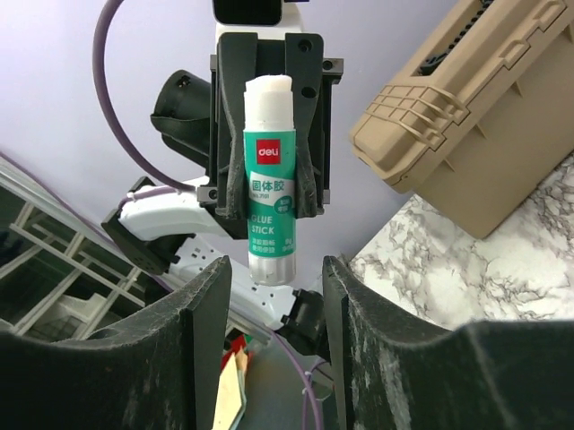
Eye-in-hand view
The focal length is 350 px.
To pick up the glue stick at (270, 129), how wide is it across? Reply in plain English.
Answer: The glue stick at (270, 129): about 1.7 cm.
Give me the range from the camera to the glue stick at (270, 129). Reply in plain English.
Answer: Depth: 12.0 cm.
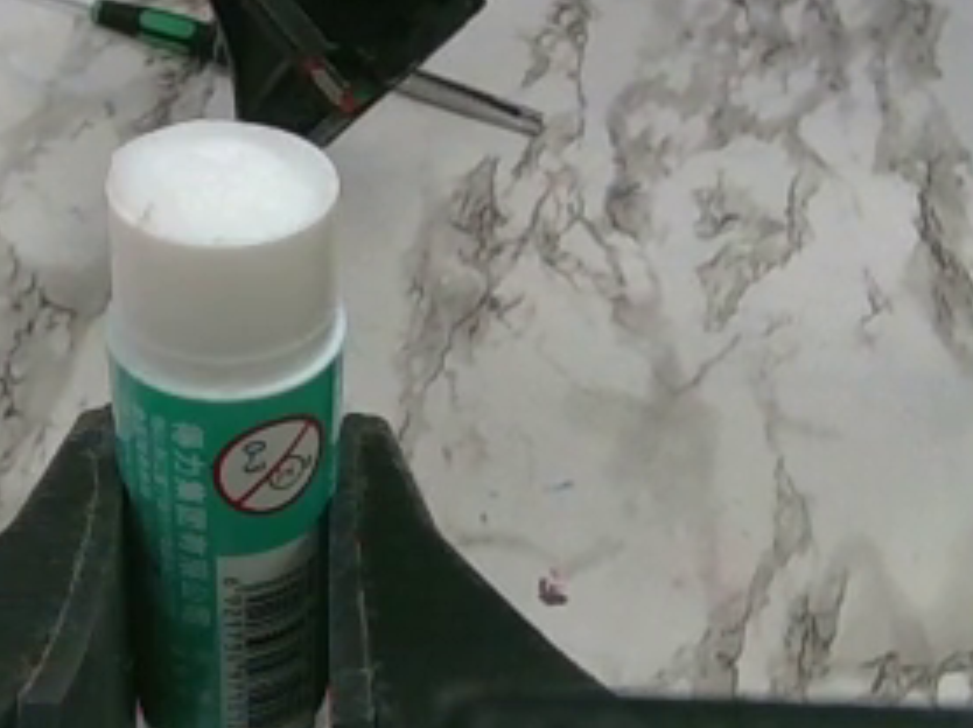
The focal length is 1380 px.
To pick up the small white cap at (222, 208), how wide is it across? Reply in plain English.
Answer: The small white cap at (222, 208): about 1.6 cm.
Give me the range from the camera to the small white cap at (222, 208). Reply in plain English.
Answer: Depth: 10.0 cm.
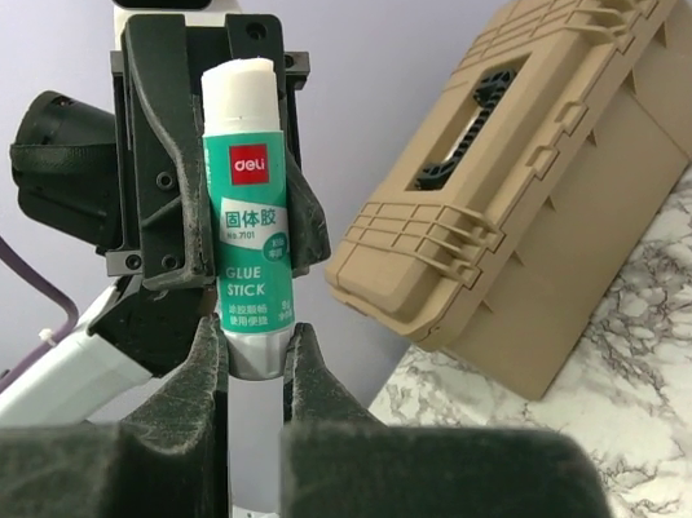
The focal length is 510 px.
To pick up the white cap at (241, 103), how wide is it across? Reply in plain English.
Answer: The white cap at (241, 103): about 1.7 cm.
Give me the range from the camera to the glue stick at (243, 145). Reply in plain English.
Answer: Depth: 11.3 cm.
